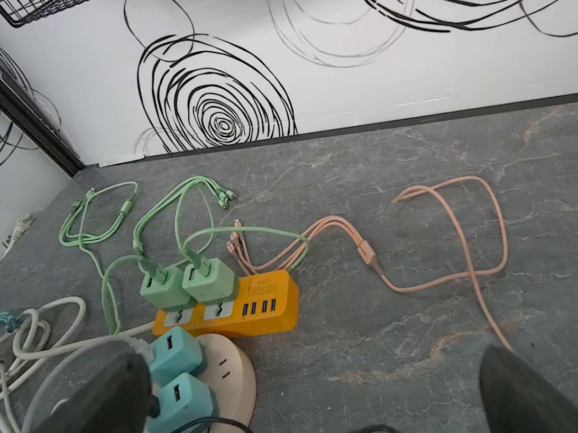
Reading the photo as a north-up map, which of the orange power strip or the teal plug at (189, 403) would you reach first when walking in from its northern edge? the orange power strip
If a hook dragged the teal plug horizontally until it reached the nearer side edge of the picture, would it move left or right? left
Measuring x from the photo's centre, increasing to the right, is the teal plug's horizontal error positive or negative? negative
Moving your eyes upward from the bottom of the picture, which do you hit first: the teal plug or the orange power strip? the teal plug
